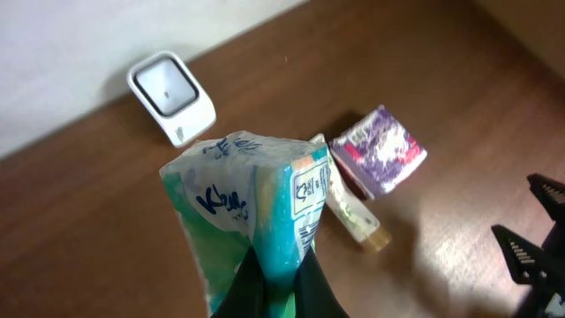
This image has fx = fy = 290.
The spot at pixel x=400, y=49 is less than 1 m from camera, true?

Yes

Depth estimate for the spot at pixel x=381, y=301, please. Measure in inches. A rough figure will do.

That's 18 in.

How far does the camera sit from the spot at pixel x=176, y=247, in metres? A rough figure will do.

The spot at pixel x=176, y=247 sits about 0.44 m away.

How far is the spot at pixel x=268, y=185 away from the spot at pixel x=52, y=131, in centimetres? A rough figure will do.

Around 55 cm.

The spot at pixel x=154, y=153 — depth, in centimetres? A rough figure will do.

Approximately 48 cm.

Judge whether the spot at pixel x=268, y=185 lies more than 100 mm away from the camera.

No

